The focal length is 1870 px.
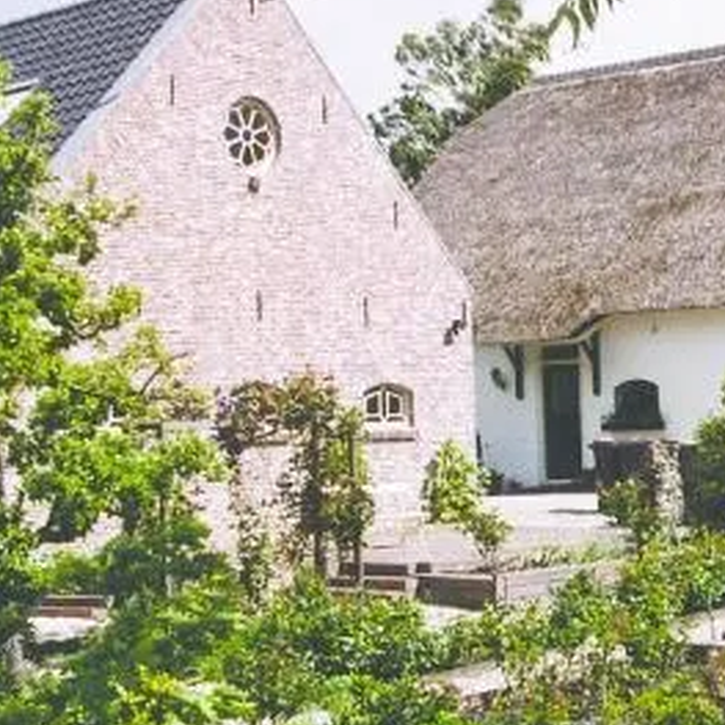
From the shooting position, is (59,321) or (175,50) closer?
(59,321)

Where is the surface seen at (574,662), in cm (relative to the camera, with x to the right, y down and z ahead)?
(121, 172, 1060)

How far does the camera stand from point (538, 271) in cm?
2693

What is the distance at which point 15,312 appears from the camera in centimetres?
1020

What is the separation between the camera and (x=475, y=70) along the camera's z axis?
38736 mm

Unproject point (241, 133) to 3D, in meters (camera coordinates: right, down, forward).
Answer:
(-1.31, -2.48, 20.47)

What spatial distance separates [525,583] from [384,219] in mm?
7543

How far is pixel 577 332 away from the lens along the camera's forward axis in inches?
1015

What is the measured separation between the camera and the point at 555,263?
26.8 m

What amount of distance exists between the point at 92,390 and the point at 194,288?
31.0 feet

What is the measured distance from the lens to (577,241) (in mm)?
26891

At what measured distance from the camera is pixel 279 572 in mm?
15973

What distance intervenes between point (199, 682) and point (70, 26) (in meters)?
12.6

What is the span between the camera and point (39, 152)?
34.4 feet

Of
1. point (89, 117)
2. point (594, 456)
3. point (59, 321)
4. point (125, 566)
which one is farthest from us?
point (594, 456)

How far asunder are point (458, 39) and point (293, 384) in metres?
22.3

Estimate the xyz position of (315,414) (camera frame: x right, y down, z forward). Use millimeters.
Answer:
(-407, 461, 16475)

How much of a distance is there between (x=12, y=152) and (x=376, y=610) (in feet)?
13.1

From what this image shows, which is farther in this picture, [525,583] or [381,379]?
[381,379]

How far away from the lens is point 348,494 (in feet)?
52.3

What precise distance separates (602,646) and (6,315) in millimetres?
3651

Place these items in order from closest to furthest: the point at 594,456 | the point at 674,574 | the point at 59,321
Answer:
the point at 59,321, the point at 674,574, the point at 594,456

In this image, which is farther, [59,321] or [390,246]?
[390,246]
